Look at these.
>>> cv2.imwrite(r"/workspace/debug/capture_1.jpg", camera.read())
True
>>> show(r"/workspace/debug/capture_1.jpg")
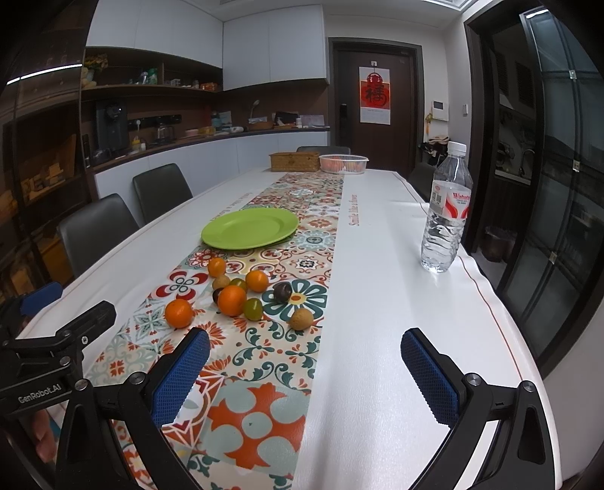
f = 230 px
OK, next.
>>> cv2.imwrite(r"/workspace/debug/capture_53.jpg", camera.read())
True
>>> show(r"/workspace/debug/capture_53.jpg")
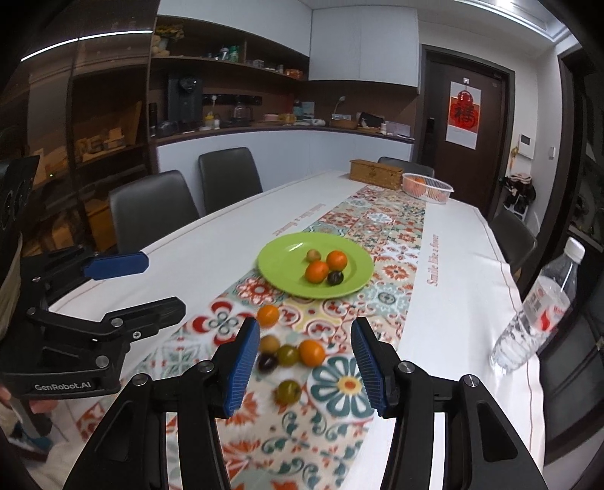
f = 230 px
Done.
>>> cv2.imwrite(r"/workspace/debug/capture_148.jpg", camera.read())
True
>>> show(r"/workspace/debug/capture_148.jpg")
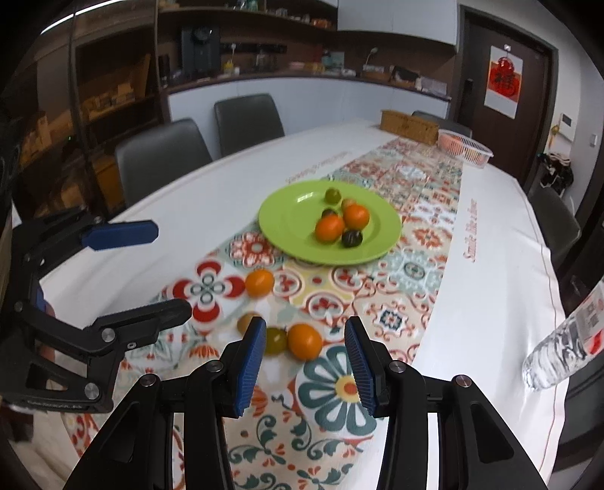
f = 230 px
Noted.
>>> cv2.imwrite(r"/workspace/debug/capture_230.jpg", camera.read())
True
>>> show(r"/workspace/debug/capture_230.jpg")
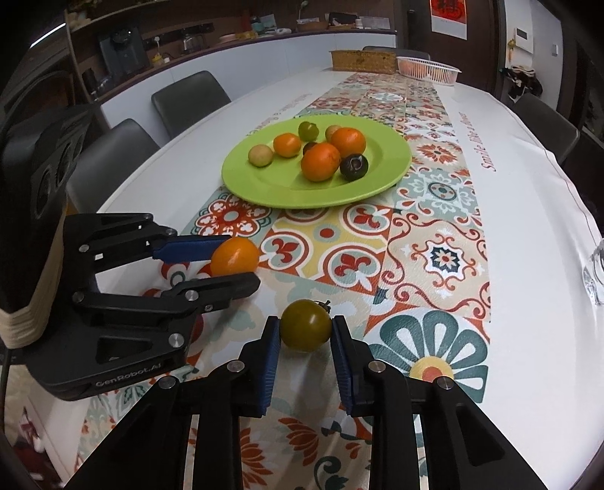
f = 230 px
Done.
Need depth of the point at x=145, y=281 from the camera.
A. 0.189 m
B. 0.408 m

A

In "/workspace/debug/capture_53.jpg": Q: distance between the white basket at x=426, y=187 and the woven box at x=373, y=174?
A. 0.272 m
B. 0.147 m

A

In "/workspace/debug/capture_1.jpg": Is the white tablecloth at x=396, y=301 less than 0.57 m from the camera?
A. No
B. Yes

B

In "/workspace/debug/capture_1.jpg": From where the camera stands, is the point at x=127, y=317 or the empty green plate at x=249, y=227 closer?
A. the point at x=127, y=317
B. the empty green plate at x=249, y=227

A

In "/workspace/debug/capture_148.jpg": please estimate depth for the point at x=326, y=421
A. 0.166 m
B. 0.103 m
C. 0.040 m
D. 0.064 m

A

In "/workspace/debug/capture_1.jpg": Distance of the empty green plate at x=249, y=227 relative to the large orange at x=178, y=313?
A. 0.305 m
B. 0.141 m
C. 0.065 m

A

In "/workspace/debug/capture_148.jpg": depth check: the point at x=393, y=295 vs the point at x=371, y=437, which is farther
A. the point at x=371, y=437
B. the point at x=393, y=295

B

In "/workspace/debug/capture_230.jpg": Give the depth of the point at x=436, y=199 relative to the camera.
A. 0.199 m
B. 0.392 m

A

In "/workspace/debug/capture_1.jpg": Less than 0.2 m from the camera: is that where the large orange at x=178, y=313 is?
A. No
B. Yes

A

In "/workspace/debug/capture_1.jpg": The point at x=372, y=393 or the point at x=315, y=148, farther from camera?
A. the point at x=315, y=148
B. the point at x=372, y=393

A

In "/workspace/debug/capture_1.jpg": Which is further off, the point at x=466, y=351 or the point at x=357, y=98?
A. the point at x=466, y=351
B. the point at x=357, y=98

B

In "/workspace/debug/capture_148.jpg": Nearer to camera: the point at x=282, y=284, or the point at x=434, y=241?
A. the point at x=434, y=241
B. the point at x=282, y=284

B

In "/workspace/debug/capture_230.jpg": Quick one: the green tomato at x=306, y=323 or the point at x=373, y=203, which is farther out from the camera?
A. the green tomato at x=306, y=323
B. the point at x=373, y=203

B

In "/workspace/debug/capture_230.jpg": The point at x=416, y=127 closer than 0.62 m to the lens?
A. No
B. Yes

B

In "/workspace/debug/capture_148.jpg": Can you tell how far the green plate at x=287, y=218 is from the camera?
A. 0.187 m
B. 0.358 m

B

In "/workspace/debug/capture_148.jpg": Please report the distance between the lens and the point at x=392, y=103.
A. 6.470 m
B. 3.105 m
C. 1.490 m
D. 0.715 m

C

